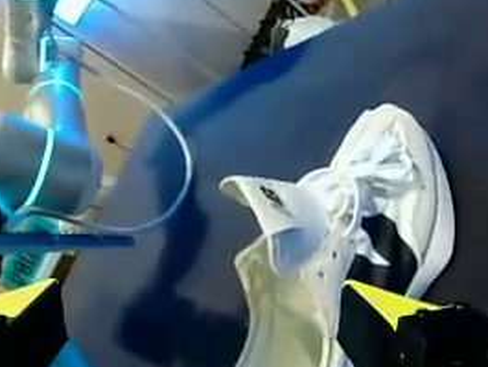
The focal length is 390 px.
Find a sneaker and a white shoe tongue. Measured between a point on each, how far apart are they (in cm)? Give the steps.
Sneaker: at (367, 218), depth ≈ 24.1 cm
White shoe tongue: at (290, 214), depth ≈ 20.9 cm
Gap in the image plane ≈ 6.3 cm
Depth gap = 24.1 - 20.9 = 3.2 cm
Total distance = √(gap in the image plane² + depth gap²) = √(6.3² + 3.2²) = 7.1 cm
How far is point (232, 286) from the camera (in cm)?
43.1
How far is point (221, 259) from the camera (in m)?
0.484
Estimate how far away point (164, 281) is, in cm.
56.8
